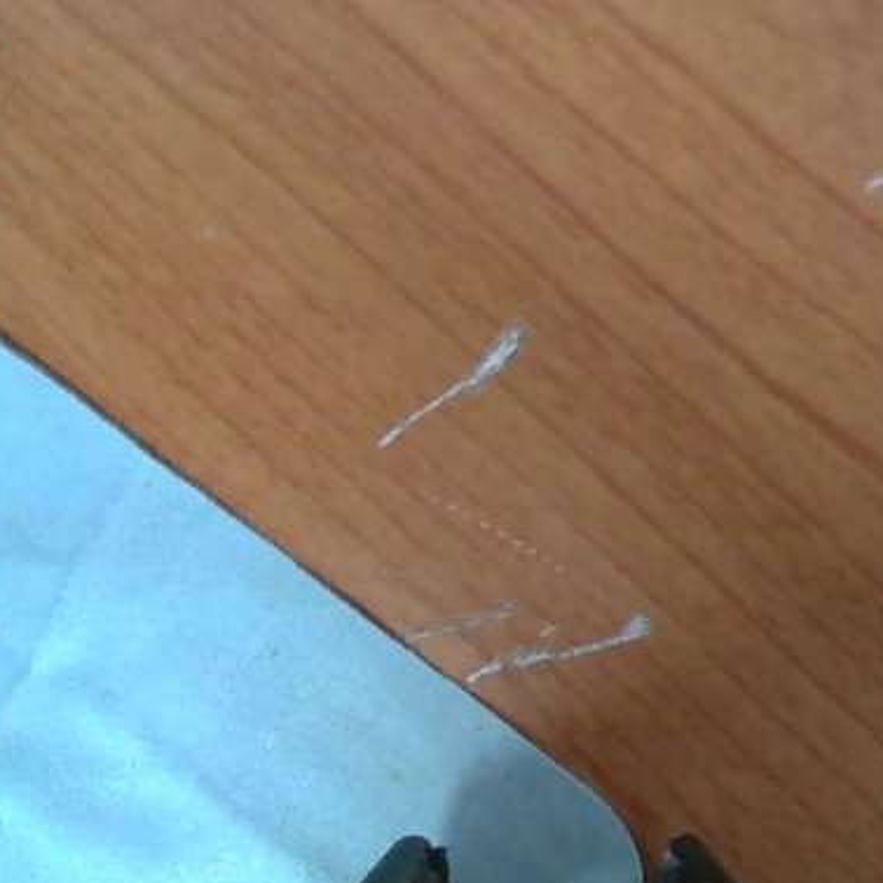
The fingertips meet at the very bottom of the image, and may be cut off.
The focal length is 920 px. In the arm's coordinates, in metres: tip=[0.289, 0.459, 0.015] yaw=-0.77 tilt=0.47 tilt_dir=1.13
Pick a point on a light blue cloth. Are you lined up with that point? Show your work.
Light blue cloth: pixel (101, 750)
Where the gripper would land: (555, 858)
Gap right in the image ≈ -0.054 m
Gap up in the image ≈ 0.011 m
Image right, in the arm's axes = (cos(yaw), sin(yaw)) = (cos(-0.77), sin(-0.77)) = (0.718, -0.696)
Image up, in the arm's axes = (-sin(yaw), cos(yaw)) = (0.696, 0.718)
Move = gap right × image right + gap up × image up = -0.054 × (0.718, -0.696) + 0.011 × (0.696, 0.718) = (-0.031, 0.045) m
Target = tip + move = (0.289, 0.459) + (-0.031, 0.045) = (0.258, 0.504) m
Distance to move = √((-0.031)² + 0.045²) = 0.055 m
Lined up (within 0.02 m)? 0.055 ≥ 0.02, so no
